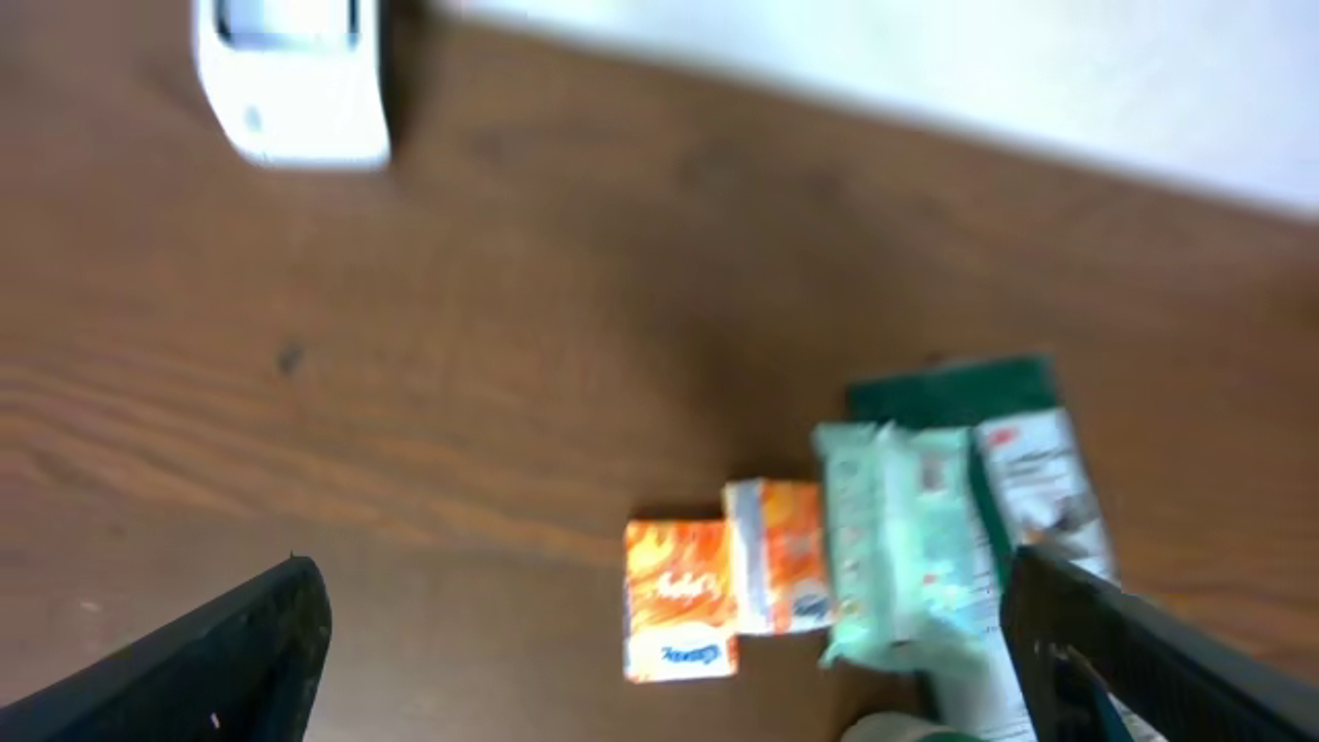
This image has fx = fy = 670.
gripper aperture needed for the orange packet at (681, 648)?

Looks like 0.053 meters.

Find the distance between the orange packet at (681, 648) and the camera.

Somewhere near 0.320 meters.

